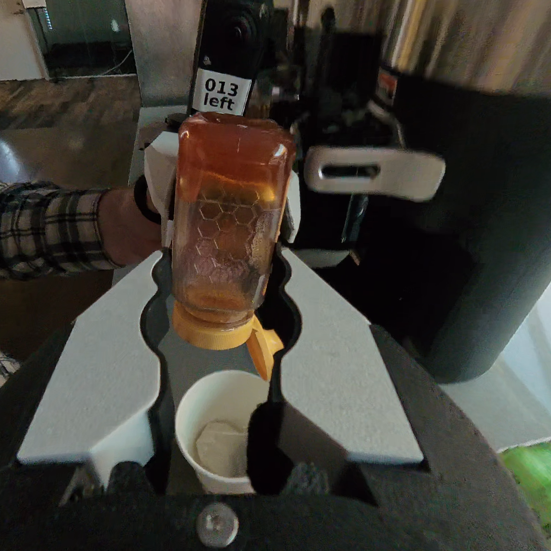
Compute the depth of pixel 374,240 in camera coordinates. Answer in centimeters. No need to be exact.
52cm.
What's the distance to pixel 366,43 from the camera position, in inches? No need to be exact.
17in.
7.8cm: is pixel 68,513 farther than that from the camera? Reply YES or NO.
NO.
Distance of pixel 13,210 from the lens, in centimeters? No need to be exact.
33cm.
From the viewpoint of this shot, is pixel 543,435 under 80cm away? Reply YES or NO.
YES.
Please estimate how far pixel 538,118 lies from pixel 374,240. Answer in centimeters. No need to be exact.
27cm.
